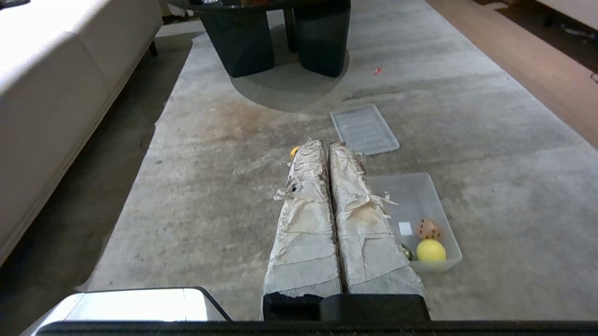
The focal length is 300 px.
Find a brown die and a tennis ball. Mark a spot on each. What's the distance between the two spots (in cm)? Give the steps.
Brown die: pixel (428, 232), depth: about 74.6 cm
Tennis ball: pixel (430, 252), depth: about 70.7 cm
Gap across the image: about 4.1 cm
Depth gap = 74.6 - 70.7 = 3.9 cm
Total distance = sqrt(gap across the image^2 + depth gap^2) = sqrt(4.1^2 + 3.9^2) = 5.7 cm
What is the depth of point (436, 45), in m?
1.536
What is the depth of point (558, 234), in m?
0.762
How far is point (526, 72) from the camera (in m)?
1.292
